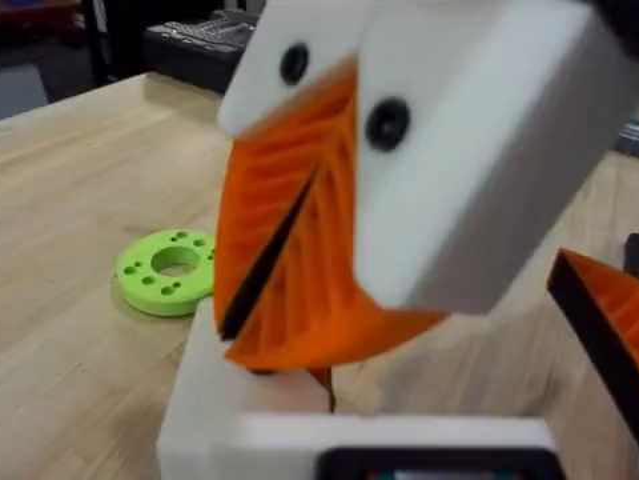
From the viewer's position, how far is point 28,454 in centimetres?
28.1

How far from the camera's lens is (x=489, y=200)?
9.4cm

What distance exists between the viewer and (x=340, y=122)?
0.419 feet

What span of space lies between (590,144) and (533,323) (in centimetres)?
34.0

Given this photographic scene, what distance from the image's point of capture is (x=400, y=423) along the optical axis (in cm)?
9.0

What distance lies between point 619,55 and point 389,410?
281 millimetres

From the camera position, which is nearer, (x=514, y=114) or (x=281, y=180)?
(x=514, y=114)

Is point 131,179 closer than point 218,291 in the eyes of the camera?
No

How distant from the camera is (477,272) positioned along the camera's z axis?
10.8 centimetres

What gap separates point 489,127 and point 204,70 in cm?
69.2

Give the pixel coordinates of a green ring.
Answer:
(172,271)

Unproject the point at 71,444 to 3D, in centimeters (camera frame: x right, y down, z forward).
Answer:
(-14.7, 12.1, 28.8)

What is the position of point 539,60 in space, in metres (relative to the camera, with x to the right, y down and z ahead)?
(0.038, -0.031, 0.084)

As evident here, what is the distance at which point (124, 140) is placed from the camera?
22.99 inches

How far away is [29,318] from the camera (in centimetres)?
36.0

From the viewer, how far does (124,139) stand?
587 mm

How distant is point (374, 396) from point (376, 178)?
0.855 ft

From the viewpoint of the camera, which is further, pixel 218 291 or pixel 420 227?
pixel 218 291
